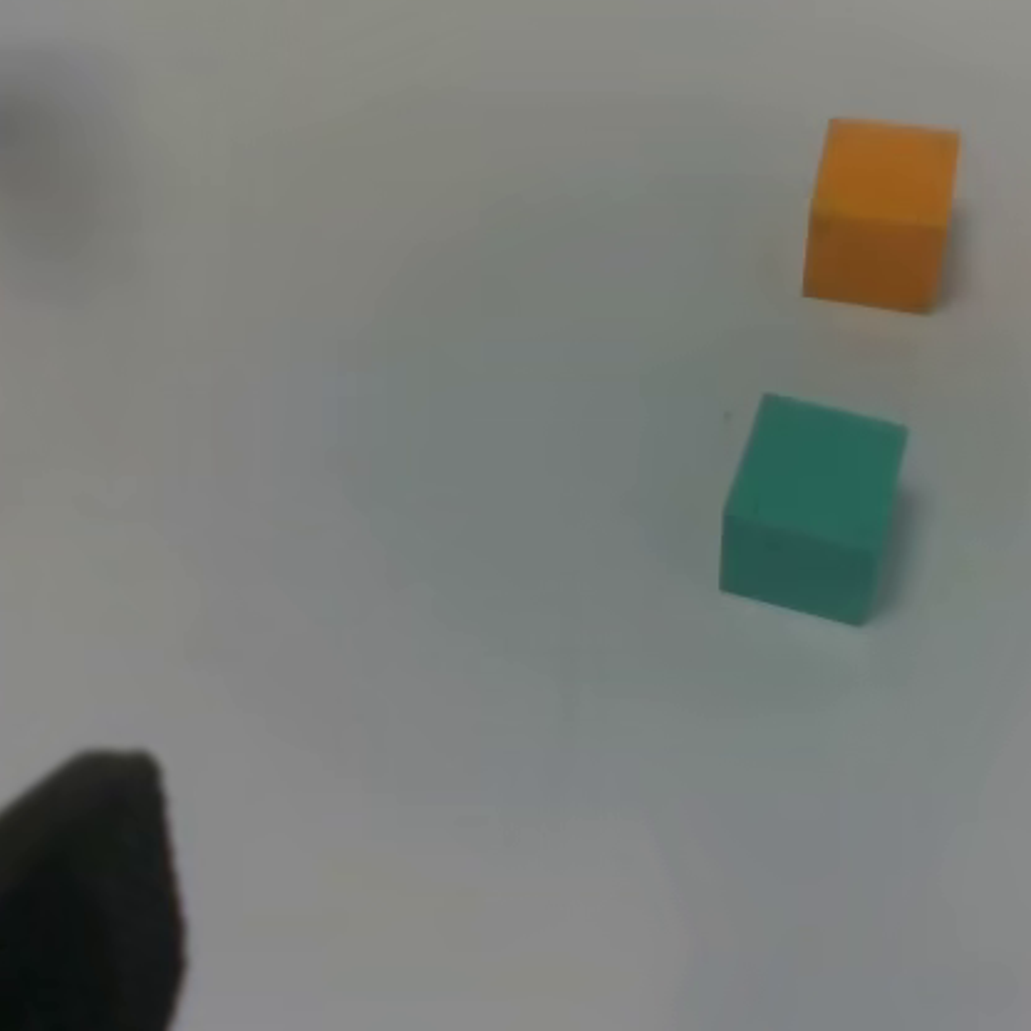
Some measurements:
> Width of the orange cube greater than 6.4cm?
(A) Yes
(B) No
(B) No
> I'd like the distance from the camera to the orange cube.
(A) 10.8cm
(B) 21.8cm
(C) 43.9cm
(C) 43.9cm
